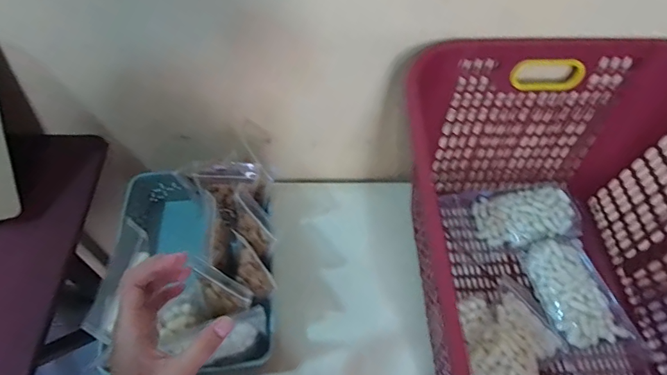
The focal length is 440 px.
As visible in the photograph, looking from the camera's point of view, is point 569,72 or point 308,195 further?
point 308,195

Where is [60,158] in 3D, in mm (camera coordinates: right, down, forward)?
(-427, -46, 683)

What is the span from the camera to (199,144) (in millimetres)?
765

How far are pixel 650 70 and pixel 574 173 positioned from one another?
209 millimetres

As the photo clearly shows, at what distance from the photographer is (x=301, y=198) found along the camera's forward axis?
0.800 m

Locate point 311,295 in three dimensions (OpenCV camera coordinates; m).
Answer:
(-0.036, 0.174, 0.703)

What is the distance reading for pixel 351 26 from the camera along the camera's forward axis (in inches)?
26.54

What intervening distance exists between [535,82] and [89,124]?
0.692 meters

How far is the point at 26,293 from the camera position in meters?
0.582

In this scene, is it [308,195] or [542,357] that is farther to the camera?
[308,195]

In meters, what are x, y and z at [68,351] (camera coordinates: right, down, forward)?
(-0.336, 0.208, 0.553)

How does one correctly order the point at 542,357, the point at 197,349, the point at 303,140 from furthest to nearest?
the point at 303,140 > the point at 542,357 > the point at 197,349

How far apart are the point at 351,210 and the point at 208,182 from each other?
26.4 cm

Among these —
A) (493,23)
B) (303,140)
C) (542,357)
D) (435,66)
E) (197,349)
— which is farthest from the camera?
(303,140)

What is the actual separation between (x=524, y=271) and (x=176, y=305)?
1.807 feet

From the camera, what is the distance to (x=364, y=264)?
0.738m

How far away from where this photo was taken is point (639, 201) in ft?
2.256

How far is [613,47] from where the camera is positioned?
60.8cm

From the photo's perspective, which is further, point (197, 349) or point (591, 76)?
point (591, 76)

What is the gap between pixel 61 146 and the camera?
2.292 ft

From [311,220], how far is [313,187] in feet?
0.249

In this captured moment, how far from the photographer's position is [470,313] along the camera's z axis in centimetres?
64.9

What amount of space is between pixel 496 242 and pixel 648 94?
1.034ft
